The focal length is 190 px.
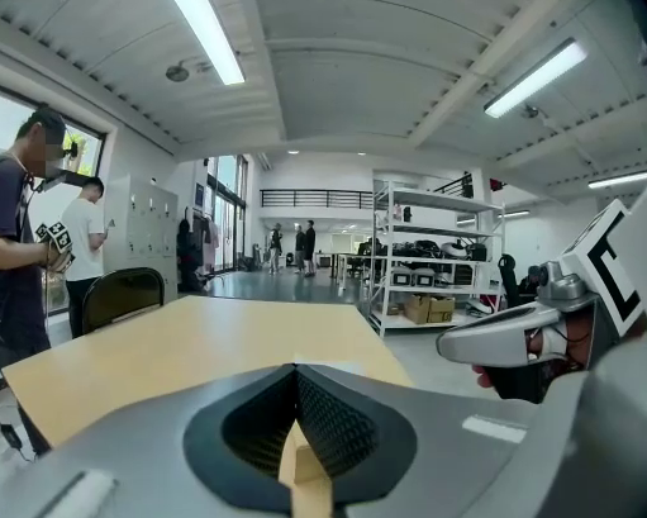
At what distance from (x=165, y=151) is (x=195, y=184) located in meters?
0.976

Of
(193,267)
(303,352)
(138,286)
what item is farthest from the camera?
(193,267)

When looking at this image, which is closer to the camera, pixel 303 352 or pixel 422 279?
pixel 303 352

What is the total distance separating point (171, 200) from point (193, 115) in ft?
3.823

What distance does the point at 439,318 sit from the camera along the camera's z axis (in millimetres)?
2266

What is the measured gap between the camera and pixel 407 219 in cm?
229.1

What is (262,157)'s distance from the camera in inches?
181.58

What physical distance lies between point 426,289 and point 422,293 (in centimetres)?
16.9

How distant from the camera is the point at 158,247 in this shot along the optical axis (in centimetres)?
178.7

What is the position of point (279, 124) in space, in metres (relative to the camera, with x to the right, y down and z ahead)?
(-0.503, -1.695, 2.104)

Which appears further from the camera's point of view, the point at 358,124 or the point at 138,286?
the point at 358,124

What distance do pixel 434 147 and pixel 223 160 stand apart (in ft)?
15.208

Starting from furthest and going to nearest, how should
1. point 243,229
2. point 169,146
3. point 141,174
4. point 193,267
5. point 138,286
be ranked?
point 243,229 > point 193,267 > point 169,146 > point 141,174 > point 138,286

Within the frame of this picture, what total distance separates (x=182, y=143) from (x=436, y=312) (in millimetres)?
4455

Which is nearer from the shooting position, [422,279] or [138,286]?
[138,286]

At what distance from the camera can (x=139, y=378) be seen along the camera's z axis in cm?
25.0

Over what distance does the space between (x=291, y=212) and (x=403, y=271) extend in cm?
334.9

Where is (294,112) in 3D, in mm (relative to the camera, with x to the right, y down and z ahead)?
(-310, -1864, 2094)

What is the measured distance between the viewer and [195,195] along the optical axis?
3086mm

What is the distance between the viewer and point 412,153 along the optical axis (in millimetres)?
2694

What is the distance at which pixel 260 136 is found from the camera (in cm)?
241.5

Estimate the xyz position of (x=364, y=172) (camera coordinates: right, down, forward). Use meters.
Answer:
(1.069, -2.211, 4.764)

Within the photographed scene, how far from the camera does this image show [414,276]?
238.9 centimetres
